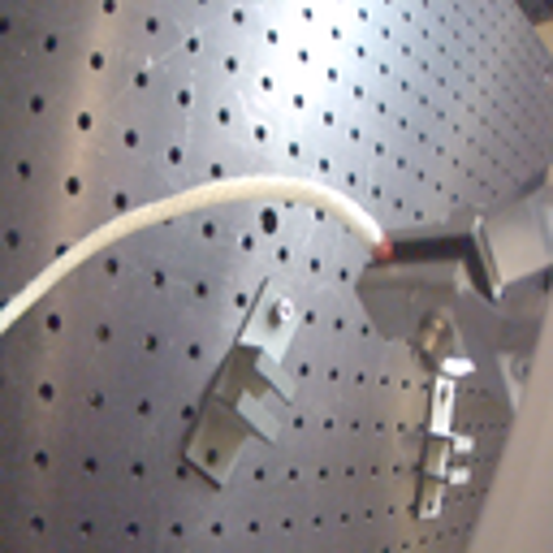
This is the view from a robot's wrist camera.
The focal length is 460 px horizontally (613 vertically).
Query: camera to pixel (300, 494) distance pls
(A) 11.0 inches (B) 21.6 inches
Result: A
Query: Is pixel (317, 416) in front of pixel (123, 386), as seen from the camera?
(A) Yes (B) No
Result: B
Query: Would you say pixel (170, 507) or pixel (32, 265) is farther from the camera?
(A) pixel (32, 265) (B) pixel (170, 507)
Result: B
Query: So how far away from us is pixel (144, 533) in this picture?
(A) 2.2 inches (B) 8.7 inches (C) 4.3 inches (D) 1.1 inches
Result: B
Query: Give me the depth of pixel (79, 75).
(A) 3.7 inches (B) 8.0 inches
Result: B
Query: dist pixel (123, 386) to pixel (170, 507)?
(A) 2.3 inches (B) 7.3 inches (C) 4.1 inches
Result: A
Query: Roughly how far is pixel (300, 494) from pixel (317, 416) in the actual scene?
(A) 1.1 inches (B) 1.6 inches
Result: B
